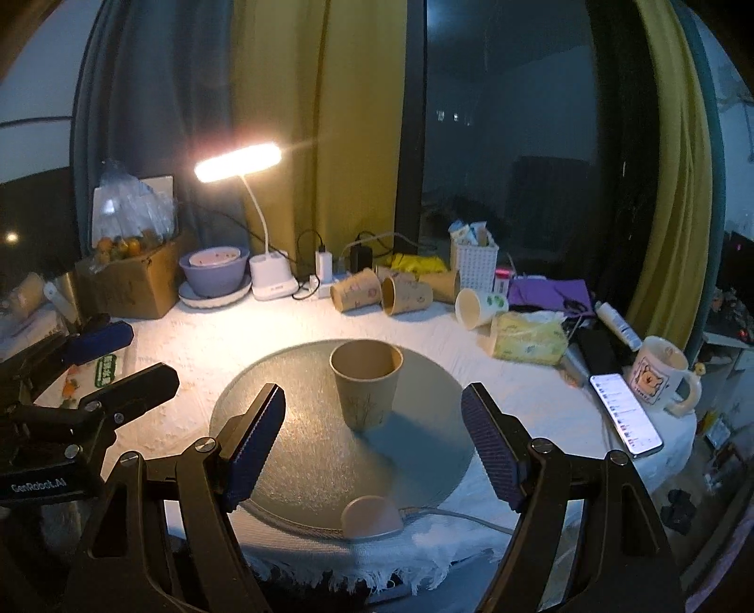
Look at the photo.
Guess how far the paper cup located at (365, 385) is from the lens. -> 256 mm.
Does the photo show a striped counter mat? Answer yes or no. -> No.
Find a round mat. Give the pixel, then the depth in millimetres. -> (301, 452), 264 mm
